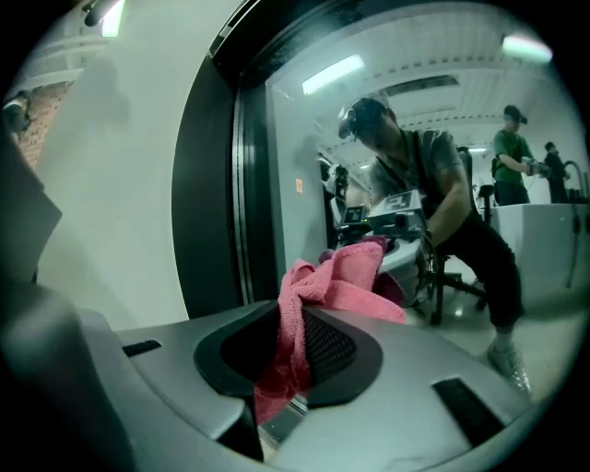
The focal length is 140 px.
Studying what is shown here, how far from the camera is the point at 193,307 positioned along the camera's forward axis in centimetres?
17.0

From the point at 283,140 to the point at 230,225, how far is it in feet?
0.899

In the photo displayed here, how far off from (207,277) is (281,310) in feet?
0.498

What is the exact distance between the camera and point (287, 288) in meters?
0.111

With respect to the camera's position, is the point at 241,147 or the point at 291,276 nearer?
the point at 291,276

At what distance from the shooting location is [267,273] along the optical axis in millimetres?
276

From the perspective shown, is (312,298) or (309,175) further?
(309,175)

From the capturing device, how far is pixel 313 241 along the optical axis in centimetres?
44.6

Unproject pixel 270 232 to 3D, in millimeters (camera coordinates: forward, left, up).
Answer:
(288, 47, 5)

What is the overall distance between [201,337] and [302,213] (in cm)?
37.2

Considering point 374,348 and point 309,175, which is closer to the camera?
point 374,348

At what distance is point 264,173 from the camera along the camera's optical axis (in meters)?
0.279

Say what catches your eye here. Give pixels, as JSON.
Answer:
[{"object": "glass", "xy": [303, 156]}, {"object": "cloth", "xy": [327, 282]}]

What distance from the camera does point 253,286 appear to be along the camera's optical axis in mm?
251

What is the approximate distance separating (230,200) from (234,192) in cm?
1.8

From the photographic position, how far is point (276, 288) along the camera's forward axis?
28.9 cm

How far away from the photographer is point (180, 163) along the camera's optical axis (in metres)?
0.167

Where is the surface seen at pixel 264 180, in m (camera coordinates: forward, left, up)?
(0.280, 0.062, 0.116)
